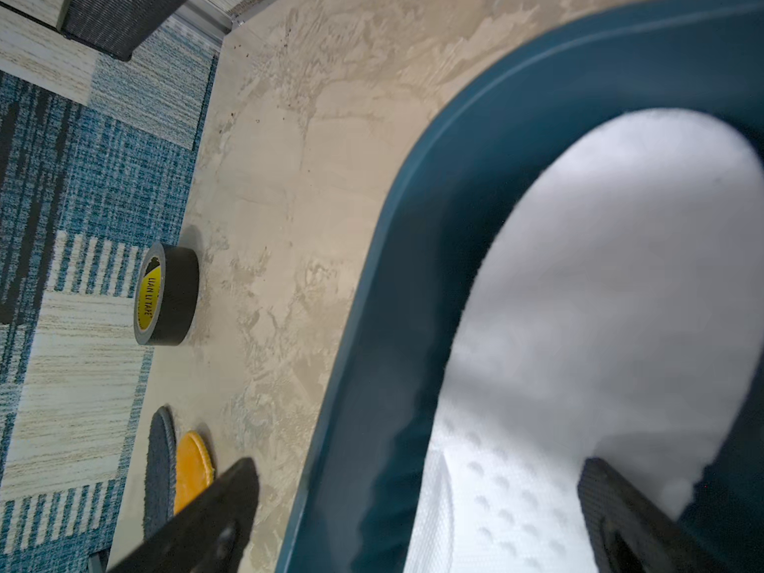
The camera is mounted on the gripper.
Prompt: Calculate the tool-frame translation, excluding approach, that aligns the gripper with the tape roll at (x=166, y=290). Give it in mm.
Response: Go 257 millimetres to the left and 61 millimetres down.

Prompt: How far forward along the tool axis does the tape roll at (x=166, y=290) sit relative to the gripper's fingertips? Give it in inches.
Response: About 9.3 inches.

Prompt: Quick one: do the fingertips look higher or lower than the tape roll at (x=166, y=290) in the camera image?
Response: The fingertips are lower in the camera image.

